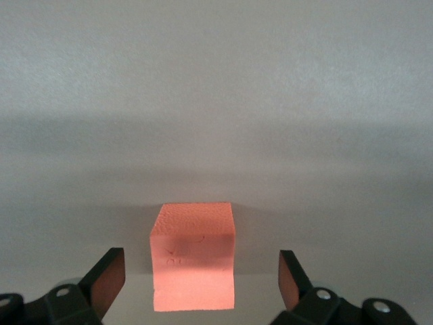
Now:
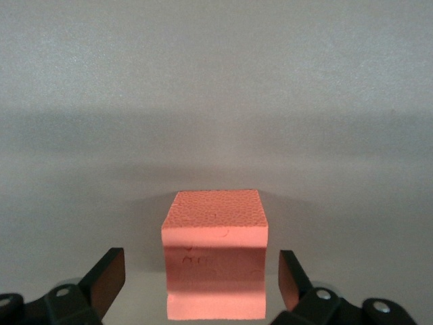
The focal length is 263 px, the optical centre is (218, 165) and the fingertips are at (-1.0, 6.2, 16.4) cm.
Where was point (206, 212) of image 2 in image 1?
[186, 222]
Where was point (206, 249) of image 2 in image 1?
[186, 252]
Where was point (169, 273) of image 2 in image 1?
[155, 273]
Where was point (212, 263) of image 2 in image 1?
[191, 263]
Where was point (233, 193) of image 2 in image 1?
[210, 205]
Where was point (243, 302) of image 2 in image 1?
[216, 295]
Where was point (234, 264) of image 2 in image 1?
[208, 264]
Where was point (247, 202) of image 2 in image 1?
[220, 213]
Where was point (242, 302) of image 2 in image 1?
[215, 295]
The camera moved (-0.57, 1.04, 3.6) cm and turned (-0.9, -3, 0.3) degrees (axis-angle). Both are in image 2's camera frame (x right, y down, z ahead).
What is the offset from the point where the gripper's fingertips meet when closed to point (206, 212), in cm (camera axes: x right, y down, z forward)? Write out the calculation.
Same point in image 1: (186, 222)
Lens distortion: small
Without the rotation = (186, 222) rotated by (0.9, 3, -0.3) degrees = (200, 218)
Parallax in x = 200 - 206 = -6 px, too small to triangulate
Depth: about 15.9 cm
Right of the camera = (x - centre x) * depth / focal length = (206 - 218) * 15.9 / 263 = -0.7 cm
Down from the camera = (y - centre y) * depth / focal length = (212 - 165) * 15.9 / 263 = 2.8 cm
From the fingertips = (right, down, depth) - fingertips = (-0.7, 2.8, 15.9) - (-1.0, 6.2, 16.4) = (0.3, -3.4, -0.5) cm
Between the fingers? no
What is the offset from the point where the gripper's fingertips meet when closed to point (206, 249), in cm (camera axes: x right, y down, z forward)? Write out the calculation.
Same point in image 1: (186, 252)
Lens distortion: small
Without the rotation = (186, 252) rotated by (0.9, 3, -0.3) degrees = (200, 247)
Parallax in x = 200 - 206 = -6 px, too small to triangulate
Depth: about 14.4 cm
Right of the camera = (x - centre x) * depth / focal length = (206 - 218) * 14.4 / 263 = -0.7 cm
Down from the camera = (y - centre y) * depth / focal length = (249 - 165) * 14.4 / 263 = 4.6 cm
From the fingertips = (right, down, depth) - fingertips = (-0.7, 4.6, 14.4) - (-1.0, 6.2, 16.4) = (0.3, -1.6, -2.0) cm
Between the fingers? maybe
